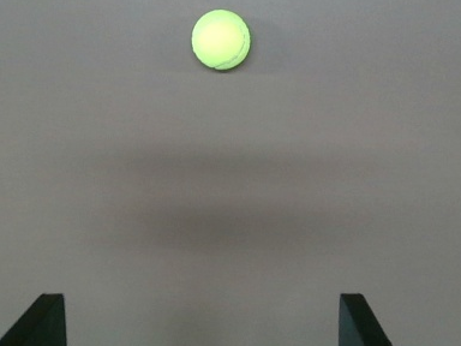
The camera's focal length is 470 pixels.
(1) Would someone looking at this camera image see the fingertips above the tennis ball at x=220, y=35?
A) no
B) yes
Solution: A)
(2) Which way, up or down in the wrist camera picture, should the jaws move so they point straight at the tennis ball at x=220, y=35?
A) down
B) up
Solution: B)
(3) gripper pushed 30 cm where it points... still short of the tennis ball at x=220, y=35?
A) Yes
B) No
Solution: A)
